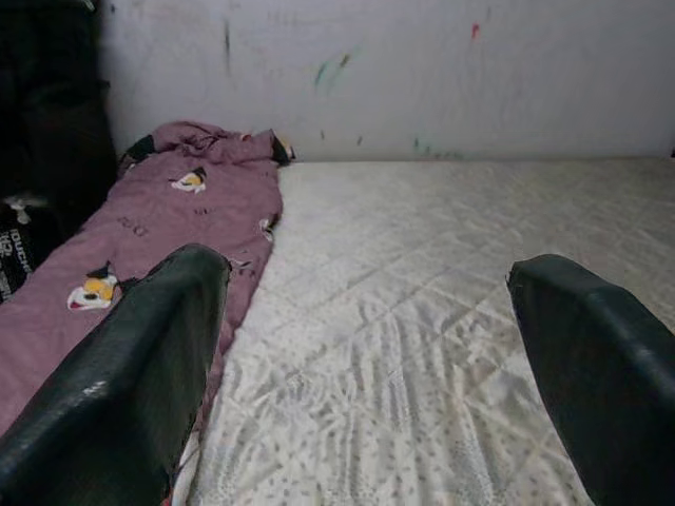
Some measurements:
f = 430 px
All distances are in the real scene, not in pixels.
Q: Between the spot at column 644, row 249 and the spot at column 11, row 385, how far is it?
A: Around 115.4 cm.
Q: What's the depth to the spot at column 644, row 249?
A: Around 91.2 cm.
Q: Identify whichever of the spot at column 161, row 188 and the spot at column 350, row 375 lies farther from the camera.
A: The spot at column 161, row 188.
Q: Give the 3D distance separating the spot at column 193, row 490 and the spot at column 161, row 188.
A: Around 81.2 cm.
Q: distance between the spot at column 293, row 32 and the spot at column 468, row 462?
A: Around 120.7 cm.
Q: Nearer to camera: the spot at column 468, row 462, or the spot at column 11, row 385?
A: The spot at column 468, row 462.
